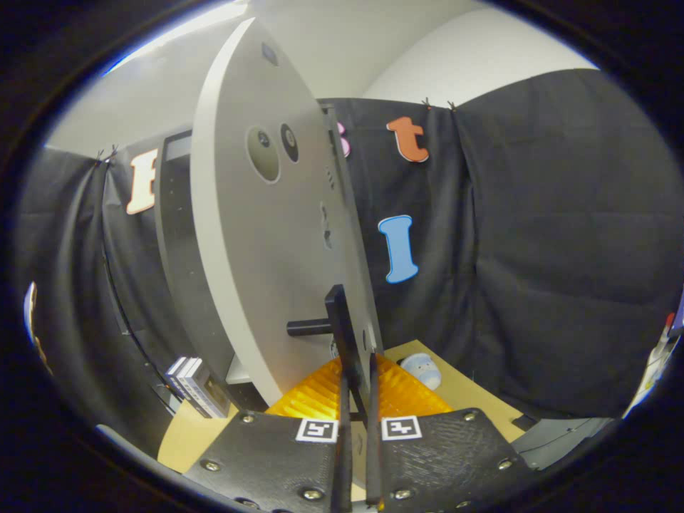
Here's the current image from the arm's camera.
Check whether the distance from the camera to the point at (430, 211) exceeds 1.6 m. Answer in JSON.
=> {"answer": false}
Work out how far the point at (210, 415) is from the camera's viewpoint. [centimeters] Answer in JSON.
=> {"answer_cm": 50.9}
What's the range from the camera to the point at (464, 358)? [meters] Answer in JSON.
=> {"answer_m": 1.117}
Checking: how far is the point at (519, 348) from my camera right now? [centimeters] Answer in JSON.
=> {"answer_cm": 77.7}
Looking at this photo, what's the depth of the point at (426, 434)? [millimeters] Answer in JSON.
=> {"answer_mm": 56}
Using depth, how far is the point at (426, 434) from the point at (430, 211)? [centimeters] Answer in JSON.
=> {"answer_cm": 99.1}
